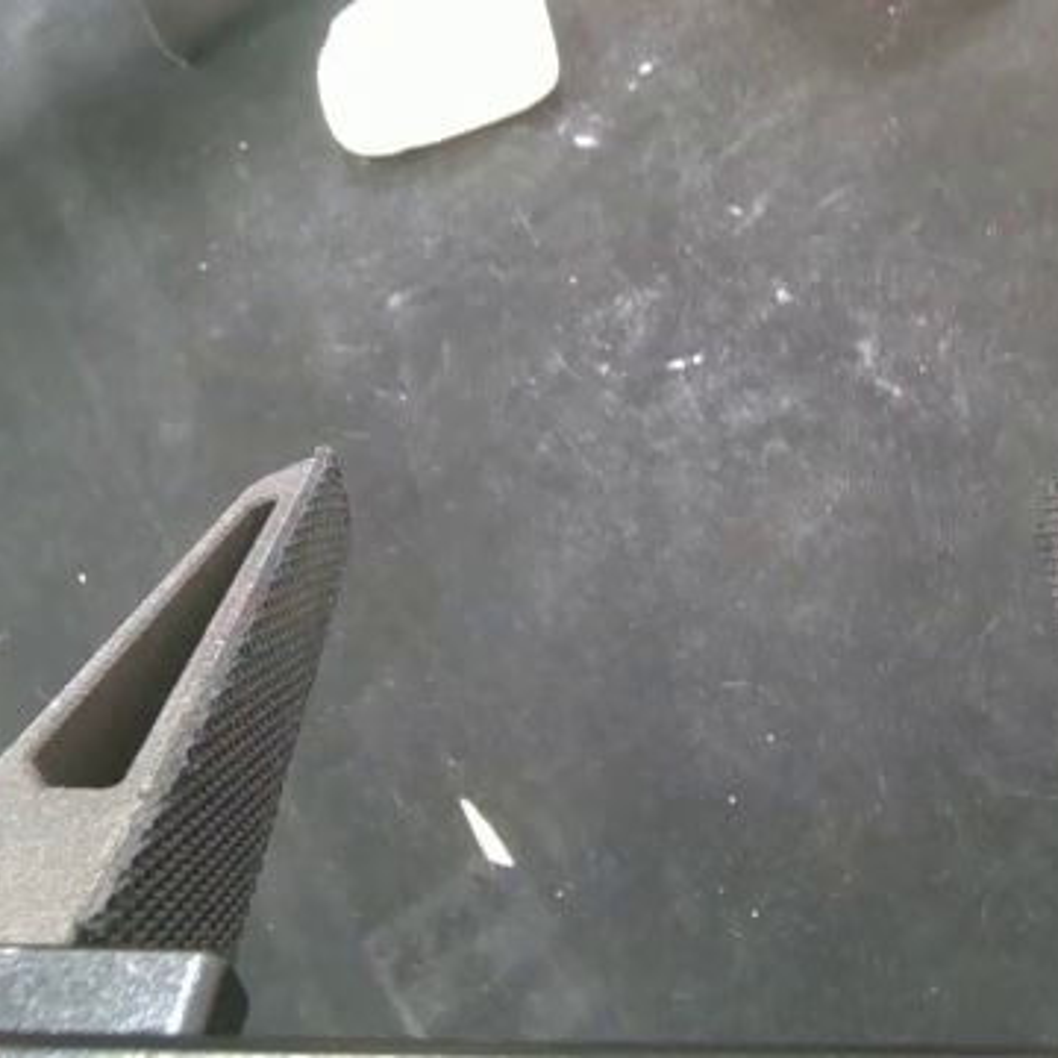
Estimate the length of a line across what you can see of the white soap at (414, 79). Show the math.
Physical span ≈ 9.0 cm
Edges: (318, 79), (556, 79)
Span in pixels = 556 − 318 = 238 px
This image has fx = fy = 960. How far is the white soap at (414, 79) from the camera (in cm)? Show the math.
Depth = focal length × physical span / span in pixels = 960 × 9.0 / 238 = 36.3 cm
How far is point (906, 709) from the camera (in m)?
0.245
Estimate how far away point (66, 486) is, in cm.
33.5
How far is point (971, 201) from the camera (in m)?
0.293
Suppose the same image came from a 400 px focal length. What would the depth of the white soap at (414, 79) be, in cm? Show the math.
Depth = focal length × physical span / span in pixels = 400 × 9.0 / 238 = 15.1 cm
